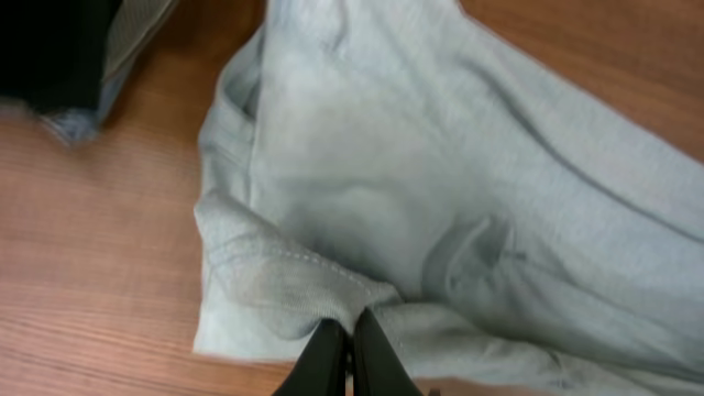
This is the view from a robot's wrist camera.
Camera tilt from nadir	11°
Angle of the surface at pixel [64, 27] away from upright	61°
